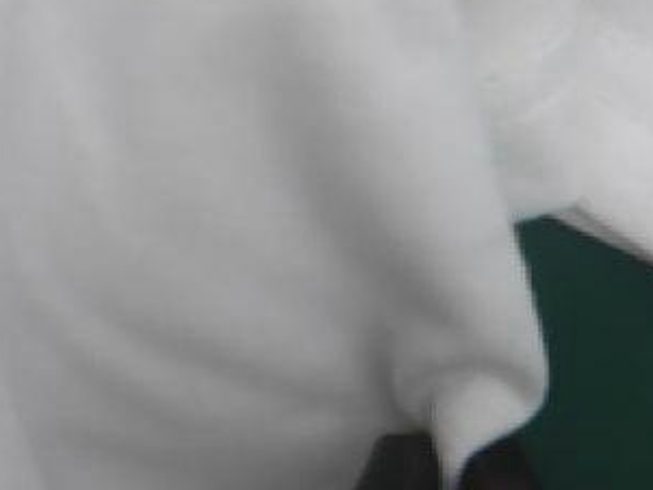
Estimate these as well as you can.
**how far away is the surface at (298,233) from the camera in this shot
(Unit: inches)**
From where the picture was taken, the surface at (298,233) is about 5.2 inches away.

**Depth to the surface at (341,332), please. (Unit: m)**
From the lens, the surface at (341,332) is about 0.135 meters away.

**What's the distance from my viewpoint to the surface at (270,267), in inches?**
The estimated depth of the surface at (270,267) from the camera is 5.2 inches.

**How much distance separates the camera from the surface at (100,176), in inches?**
In camera coordinates, the surface at (100,176) has a depth of 5.3 inches.

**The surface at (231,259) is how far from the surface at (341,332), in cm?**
Straight-line distance, the surface at (341,332) to the surface at (231,259): 1.6 centimeters.

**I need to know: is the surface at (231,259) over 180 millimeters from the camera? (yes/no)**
no

